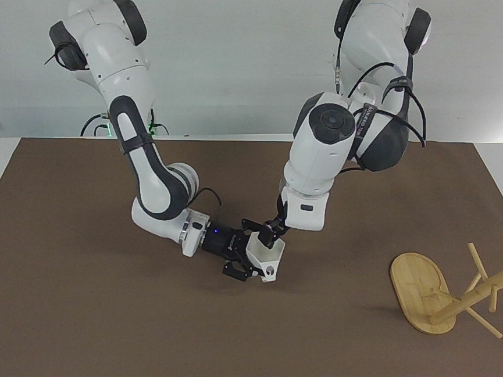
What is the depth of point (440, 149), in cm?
123.8
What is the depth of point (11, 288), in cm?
91.6
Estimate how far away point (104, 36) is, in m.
0.70
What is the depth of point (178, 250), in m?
0.99
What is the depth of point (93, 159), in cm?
118.0
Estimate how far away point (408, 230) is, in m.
1.04
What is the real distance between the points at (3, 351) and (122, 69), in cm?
69.1
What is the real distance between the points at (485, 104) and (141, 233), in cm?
197.2
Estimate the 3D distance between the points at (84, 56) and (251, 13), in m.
0.98
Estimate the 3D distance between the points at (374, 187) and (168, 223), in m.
0.68
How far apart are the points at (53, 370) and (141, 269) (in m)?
0.30
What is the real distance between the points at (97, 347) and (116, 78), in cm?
60.3
